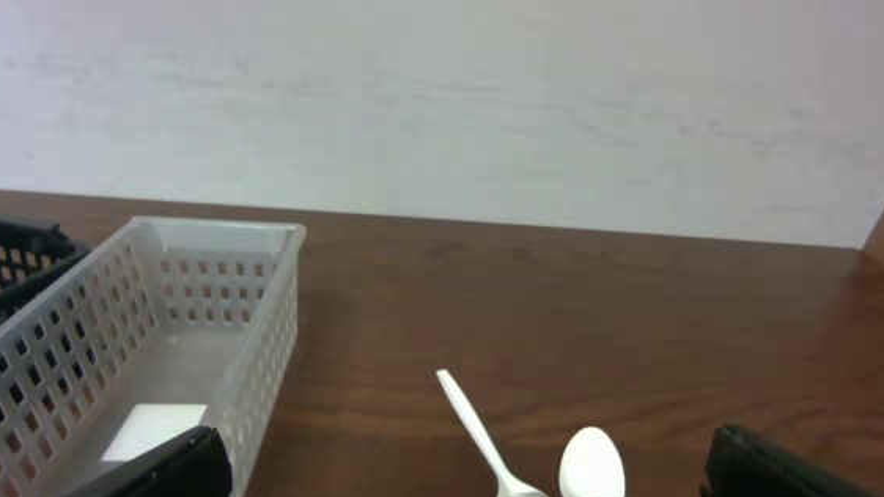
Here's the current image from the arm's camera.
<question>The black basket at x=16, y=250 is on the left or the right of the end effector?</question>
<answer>left</answer>
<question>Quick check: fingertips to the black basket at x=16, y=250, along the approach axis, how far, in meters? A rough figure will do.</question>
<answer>0.24</answer>
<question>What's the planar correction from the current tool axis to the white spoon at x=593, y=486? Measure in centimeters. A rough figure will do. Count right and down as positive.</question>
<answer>8, 15</answer>
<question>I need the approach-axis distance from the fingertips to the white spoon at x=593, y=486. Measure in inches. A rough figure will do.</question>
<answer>6</answer>
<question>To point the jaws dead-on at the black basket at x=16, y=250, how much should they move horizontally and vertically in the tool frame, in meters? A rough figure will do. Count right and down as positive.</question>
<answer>-0.30, 0.05</answer>
